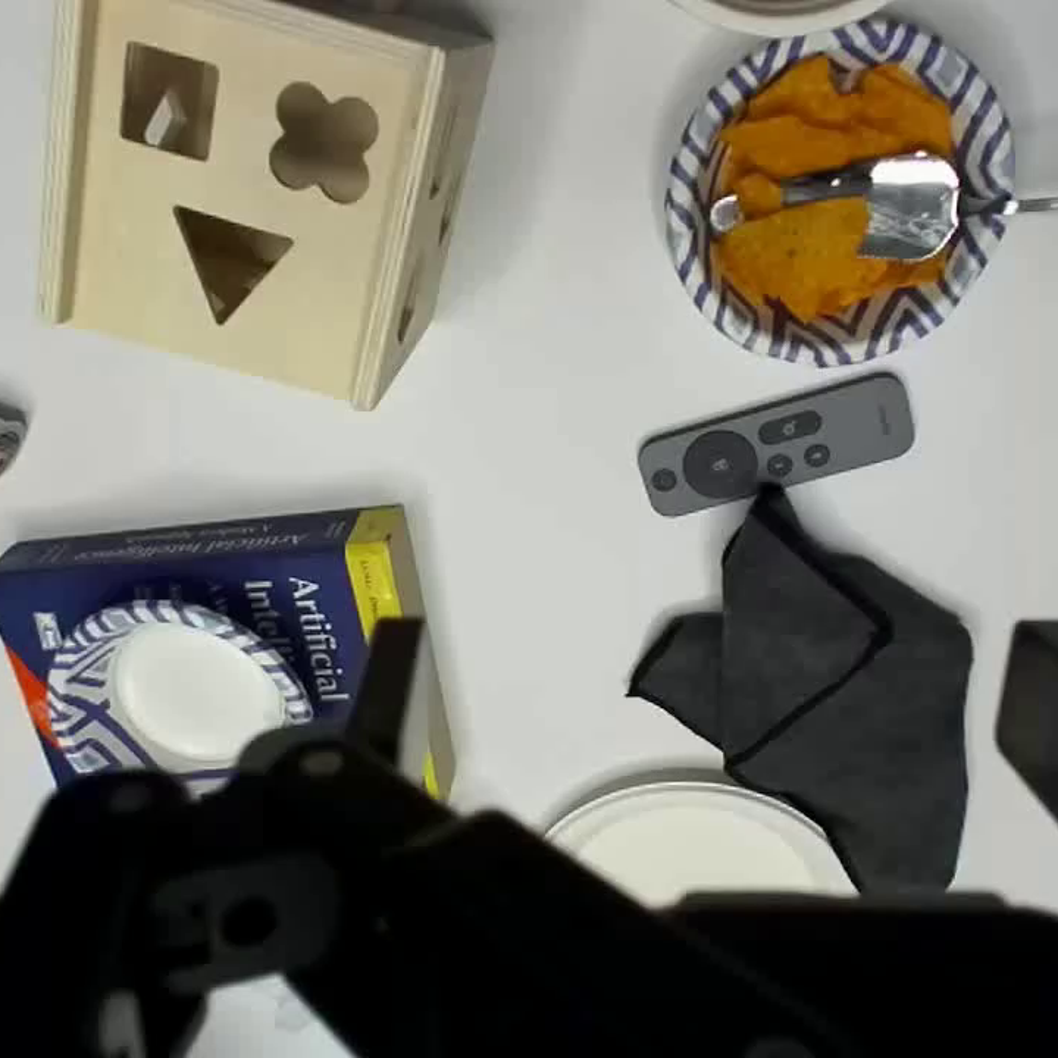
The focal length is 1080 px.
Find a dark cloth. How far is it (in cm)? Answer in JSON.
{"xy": [814, 678], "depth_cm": 58.9}
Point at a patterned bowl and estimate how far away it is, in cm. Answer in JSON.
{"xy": [841, 340], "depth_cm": 50.8}
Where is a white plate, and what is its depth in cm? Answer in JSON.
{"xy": [678, 839], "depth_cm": 68.2}
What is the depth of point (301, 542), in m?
0.587
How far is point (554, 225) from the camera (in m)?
0.530
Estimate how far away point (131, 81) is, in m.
0.406
